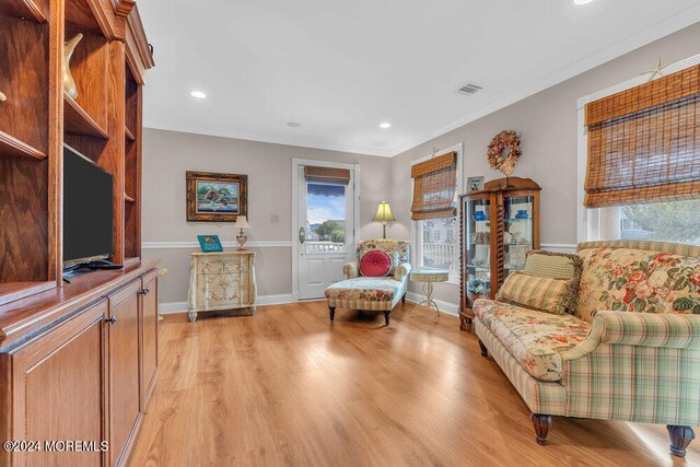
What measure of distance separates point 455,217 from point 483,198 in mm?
829

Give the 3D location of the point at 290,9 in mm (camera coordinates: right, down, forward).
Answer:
(-384, -1443, 2023)

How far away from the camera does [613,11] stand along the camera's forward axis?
2029mm

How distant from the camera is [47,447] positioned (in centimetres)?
74

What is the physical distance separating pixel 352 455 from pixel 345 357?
117 centimetres

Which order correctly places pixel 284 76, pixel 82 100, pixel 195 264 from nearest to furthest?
pixel 82 100 < pixel 284 76 < pixel 195 264

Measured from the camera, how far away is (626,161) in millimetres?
2336

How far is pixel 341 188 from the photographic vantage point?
198 inches

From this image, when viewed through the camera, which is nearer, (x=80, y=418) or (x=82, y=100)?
(x=80, y=418)

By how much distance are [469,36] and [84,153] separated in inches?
100

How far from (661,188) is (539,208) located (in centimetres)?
89

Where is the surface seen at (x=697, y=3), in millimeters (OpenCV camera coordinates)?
(2163, -1431, 1958)

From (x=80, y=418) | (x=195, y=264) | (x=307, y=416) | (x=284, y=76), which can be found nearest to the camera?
(x=80, y=418)

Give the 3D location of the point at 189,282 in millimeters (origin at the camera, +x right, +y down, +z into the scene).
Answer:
(-2005, 616, 3934)

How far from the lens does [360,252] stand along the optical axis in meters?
4.48

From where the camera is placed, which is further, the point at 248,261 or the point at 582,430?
the point at 248,261

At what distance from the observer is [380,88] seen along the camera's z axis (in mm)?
3090

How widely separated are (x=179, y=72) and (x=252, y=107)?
850mm

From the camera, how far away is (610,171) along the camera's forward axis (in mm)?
2420

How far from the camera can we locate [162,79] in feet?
9.56

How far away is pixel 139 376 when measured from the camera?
5.27 ft

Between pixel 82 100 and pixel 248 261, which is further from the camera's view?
pixel 248 261

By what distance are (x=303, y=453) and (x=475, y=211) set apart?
8.95 ft
